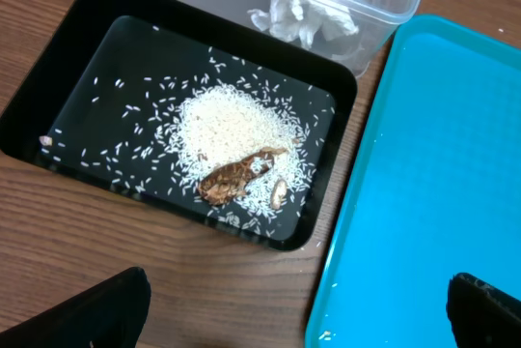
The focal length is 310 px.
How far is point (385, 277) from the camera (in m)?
0.304
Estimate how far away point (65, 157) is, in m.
0.283
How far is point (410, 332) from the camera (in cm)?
29.7
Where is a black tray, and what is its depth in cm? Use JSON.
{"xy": [107, 46], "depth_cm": 31.1}
